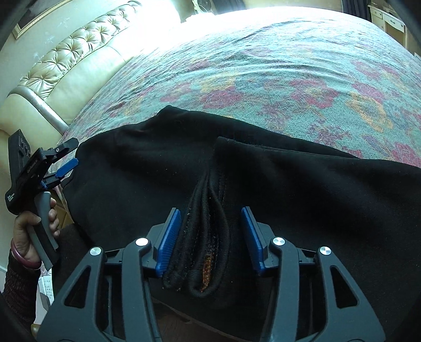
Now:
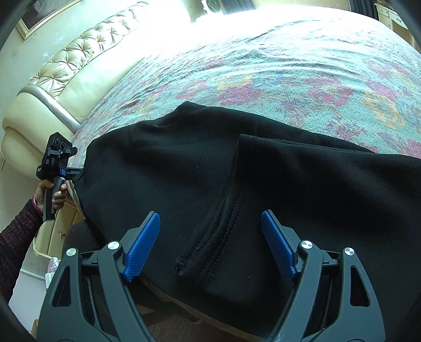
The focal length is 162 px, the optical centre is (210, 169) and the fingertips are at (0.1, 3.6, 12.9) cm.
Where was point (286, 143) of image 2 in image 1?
[263, 148]
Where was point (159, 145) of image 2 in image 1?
[142, 150]
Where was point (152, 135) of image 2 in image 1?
[135, 139]
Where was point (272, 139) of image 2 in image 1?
[250, 144]
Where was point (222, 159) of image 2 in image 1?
[200, 163]
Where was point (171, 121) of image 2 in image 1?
[152, 126]
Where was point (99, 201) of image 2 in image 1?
[86, 205]
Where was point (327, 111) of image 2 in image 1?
[310, 114]
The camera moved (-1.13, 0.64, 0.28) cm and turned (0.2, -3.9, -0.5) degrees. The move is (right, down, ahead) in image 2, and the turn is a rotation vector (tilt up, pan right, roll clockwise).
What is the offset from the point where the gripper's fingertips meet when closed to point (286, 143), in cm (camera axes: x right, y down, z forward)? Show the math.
Match in image 1: (263, 148)
Lens distortion: too large to triangulate
Estimated depth ≈ 12.9 cm
Right of the camera ≈ 6.7 cm
Down from the camera ≈ -2.3 cm
From the fingertips = (right, down, depth) - fingertips = (6.7, -2.3, 12.9) - (0.1, 3.6, 12.9) = (6.6, -5.9, 0.0) cm
Would the fingertips close on that exact spot? no
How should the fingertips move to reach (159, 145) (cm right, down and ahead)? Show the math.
Match in image 1: (142, 150)
Lens distortion: small
With the camera's turn undone = (142, 150) rotated by (-0.2, 3.9, 0.5) degrees = (155, 151)
Shift in y = 151 - 145 = 6 px, too small to triangulate
Estimated depth ≈ 22.0 cm
Right of the camera ≈ -7.1 cm
Down from the camera ≈ -3.4 cm
From the fingertips = (right, down, depth) - fingertips = (-7.1, -3.4, 22.0) - (0.1, 3.6, 12.9) = (-7.2, -7.0, 9.1) cm
Would the fingertips close on that exact spot? no
